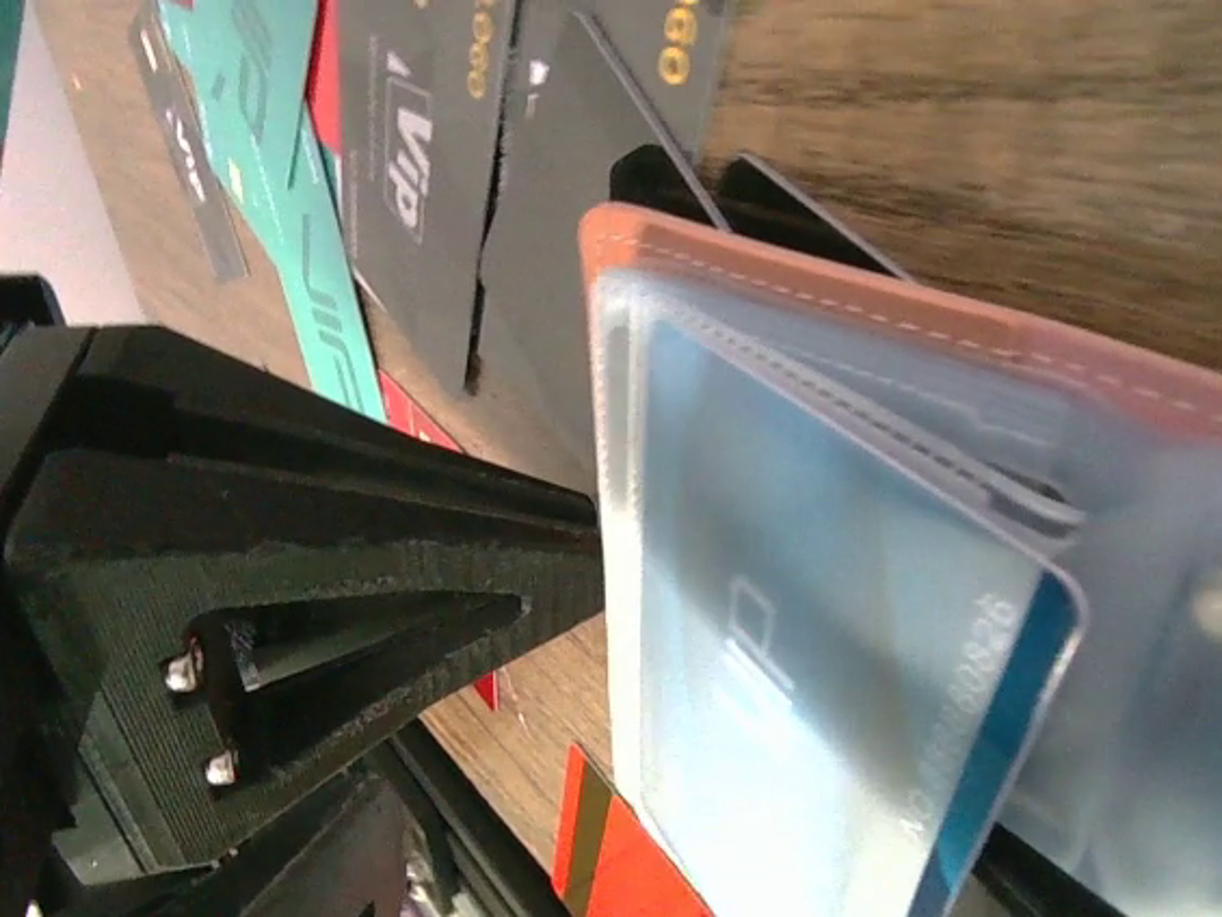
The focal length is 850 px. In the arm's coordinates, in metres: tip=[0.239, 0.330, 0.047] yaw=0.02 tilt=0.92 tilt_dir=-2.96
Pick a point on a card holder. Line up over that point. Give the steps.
Card holder: pixel (1166, 779)
Spot straight below the gripper: (755, 751)
Gap right in the picture ≈ 0.037 m
Gap up in the picture ≈ 0.021 m, after correcting for the viewing angle (in raw pixels, the point is below the landing spot)
Picture right, in the arm's axes = (cos(yaw), sin(yaw)) = (cos(0.02), sin(0.02)) = (1.000, 0.020)
Picture up, in the arm's axes = (-sin(yaw), cos(yaw)) = (-0.020, 1.000)
Move = gap right * picture right + gap up * picture up = 0.037 * (1.000, 0.020) + 0.021 * (-0.020, 1.000) = (0.037, 0.022) m
Target = tip + move = (0.239, 0.330) + (0.037, 0.022) = (0.276, 0.352) m
Distance to move = sqrt(0.037^2 + 0.022^2) = 0.043 m
Lined up before the move (within 0.02 m)? 0.043 >= 0.02, so no
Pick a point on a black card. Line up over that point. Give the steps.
Black card: pixel (595, 145)
Spot straight below the gripper: (755, 751)
Gap right in the picture ≈ -0.050 m
Gap up in the picture ≈ 0.063 m
Picture right, in the arm's axes = (cos(yaw), sin(yaw)) = (cos(0.02), sin(0.02)) = (1.000, 0.020)
Picture up, in the arm's axes = (-sin(yaw), cos(yaw)) = (-0.020, 1.000)
Move = gap right * picture right + gap up * picture up = -0.050 * (1.000, 0.020) + 0.063 * (-0.020, 1.000) = (-0.051, 0.062) m
Target = tip + move = (0.239, 0.330) + (-0.051, 0.062) = (0.188, 0.392) m
Distance to move = sqrt((-0.051)^2 + 0.062^2) = 0.080 m
Lined up before the move (within 0.02 m)? 0.080 >= 0.02, so no
